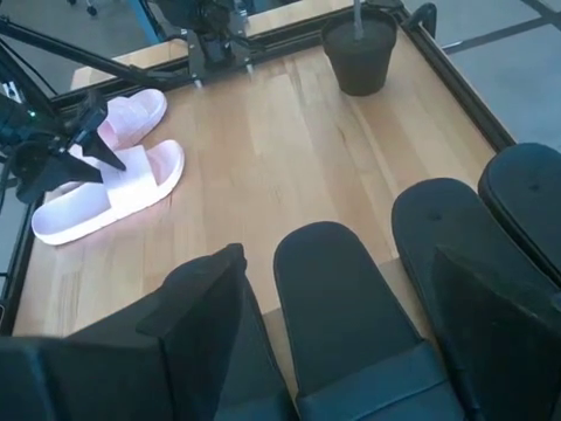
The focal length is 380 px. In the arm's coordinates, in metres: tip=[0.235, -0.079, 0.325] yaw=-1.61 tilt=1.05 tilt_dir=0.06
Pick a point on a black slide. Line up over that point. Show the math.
Black slide: at (367, 366)
Spot straight below the gripper: (363, 385)
Offset right in the image ≈ 0.004 m
Offset up in the image ≈ 0.009 m
Image right, in the arm's axes = (cos(yaw), sin(yaw)) = (cos(-1.61), sin(-1.61)) = (-0.039, -0.999)
Image up, in the arm's axes = (-sin(yaw), cos(yaw)) = (0.999, -0.039)
Move = offset right × image right + offset up × image up = 0.004 × (-0.039, -0.999) + 0.009 × (0.999, -0.039) = (0.009, -0.004) m
New position = tip + move = (0.235, -0.079) + (0.009, -0.004) = (0.244, -0.083) m
Length of the move = √(0.009² + (-0.004)²) = 0.010 m
Already lined up (within 0.02 m)? 0.010 < 0.02, so yes
